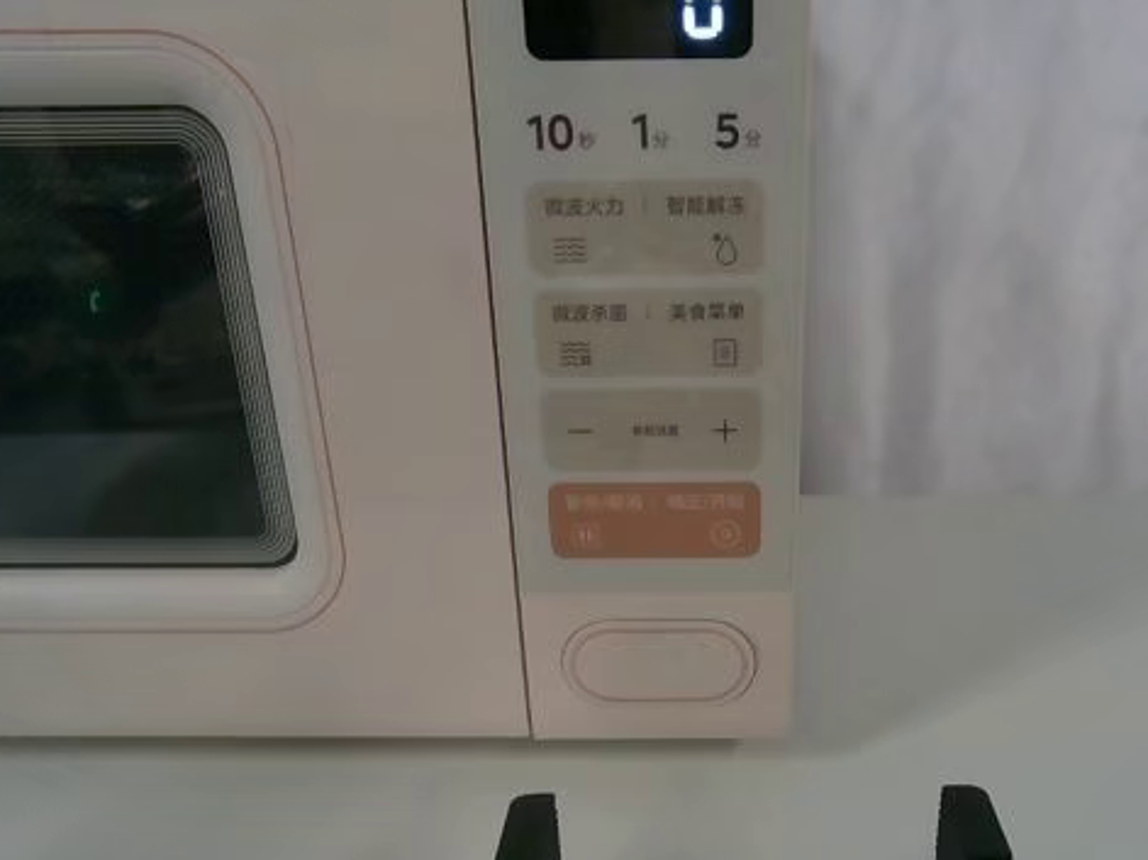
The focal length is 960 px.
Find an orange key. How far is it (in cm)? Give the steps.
Pixel: (656, 520)
Endpoints: (549, 521), (761, 521)
Size in the image = 761 - 549 = 212 px
Real size ~ 5.9 cm
Depth = focal length * real size / size in the image = 960 * 5.9 / 212 = 26.7 cm
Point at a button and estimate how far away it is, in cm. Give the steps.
Pixel: (661, 663)
Endpoints: (564, 661), (756, 661)
Size in the image = 756 - 564 = 192 px
Real size ~ 5.7 cm
Depth = focal length * real size / size in the image = 960 * 5.7 / 192 = 28.5 cm
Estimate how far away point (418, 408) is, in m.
0.257
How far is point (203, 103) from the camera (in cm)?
22.8
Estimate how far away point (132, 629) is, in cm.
28.6
